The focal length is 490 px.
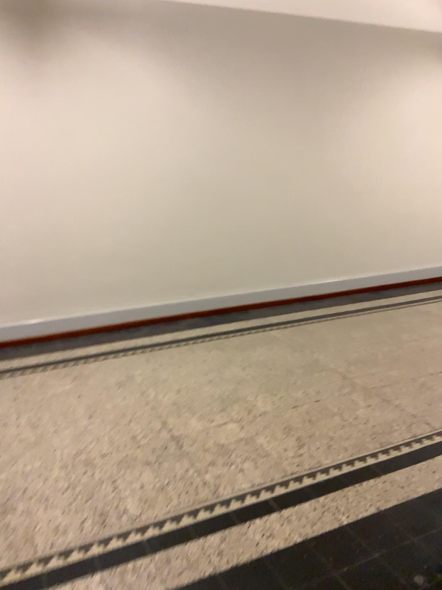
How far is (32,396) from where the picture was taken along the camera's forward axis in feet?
11.2

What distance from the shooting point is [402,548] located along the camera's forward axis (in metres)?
1.97

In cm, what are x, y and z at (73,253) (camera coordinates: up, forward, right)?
(33, 459, -137)

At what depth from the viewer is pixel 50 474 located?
2518 mm

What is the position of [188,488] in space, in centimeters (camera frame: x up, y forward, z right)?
(-97, 238, -15)

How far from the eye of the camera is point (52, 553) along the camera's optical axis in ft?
6.54

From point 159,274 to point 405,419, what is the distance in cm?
281

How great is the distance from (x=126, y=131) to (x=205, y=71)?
39.1 inches

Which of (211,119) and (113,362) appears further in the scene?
(211,119)

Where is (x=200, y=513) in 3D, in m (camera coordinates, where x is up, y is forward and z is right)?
(-1.01, 2.20, -0.09)

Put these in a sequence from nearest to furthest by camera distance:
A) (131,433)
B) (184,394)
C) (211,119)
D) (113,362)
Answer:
(131,433) → (184,394) → (113,362) → (211,119)

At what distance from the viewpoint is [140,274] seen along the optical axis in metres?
4.91

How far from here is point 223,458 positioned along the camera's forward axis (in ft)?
8.61

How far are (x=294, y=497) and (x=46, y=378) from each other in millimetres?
2223

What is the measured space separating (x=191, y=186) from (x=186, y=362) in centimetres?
188

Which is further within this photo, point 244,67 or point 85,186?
point 244,67

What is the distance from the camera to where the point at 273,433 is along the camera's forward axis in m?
2.86

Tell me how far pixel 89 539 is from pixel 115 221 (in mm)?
3167

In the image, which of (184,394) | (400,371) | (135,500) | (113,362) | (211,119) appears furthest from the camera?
(211,119)

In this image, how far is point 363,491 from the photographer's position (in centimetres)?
235

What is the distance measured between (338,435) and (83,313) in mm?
2833

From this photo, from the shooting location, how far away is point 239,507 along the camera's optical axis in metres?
2.24

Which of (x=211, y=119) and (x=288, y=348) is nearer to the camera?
(x=288, y=348)
